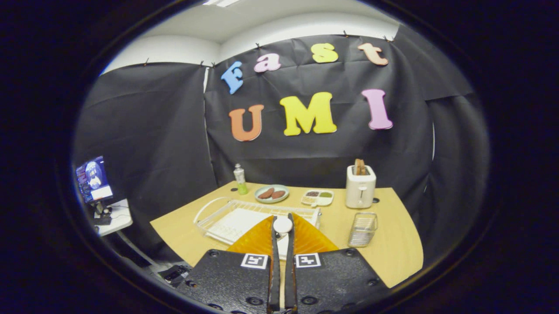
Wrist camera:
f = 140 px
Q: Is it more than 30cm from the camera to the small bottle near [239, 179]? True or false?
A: True.
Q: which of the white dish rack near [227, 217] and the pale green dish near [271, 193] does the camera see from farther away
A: The pale green dish is the more distant one.
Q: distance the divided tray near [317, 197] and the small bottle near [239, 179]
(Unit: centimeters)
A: roughly 46cm
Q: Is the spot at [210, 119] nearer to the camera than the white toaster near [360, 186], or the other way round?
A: The white toaster near [360, 186].
